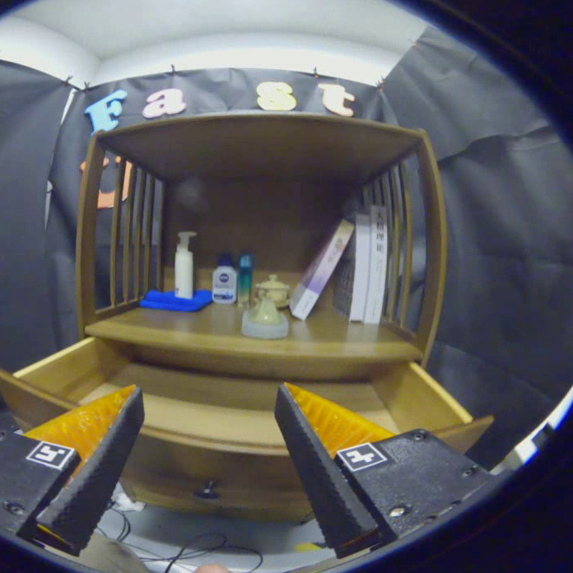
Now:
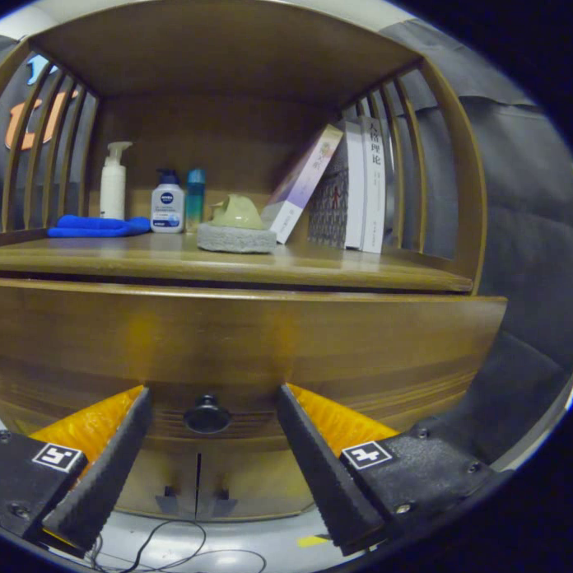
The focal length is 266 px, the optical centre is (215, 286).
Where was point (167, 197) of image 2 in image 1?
[224, 277]
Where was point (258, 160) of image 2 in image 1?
[293, 243]
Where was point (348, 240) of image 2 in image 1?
[353, 316]
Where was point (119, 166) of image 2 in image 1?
[188, 252]
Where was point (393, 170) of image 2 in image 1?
[394, 250]
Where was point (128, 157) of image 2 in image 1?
[194, 244]
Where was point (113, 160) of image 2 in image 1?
[183, 247]
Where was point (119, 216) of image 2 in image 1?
[189, 293]
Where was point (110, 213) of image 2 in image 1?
[182, 290]
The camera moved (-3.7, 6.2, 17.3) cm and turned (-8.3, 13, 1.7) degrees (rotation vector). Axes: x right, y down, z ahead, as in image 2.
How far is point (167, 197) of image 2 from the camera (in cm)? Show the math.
Match in image 1: (224, 277)
Lens distortion: too large to triangulate
Depth ≈ 44.0 cm
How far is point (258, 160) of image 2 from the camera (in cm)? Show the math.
Match in image 1: (293, 243)
Lens distortion: too large to triangulate
Depth ≈ 45.4 cm
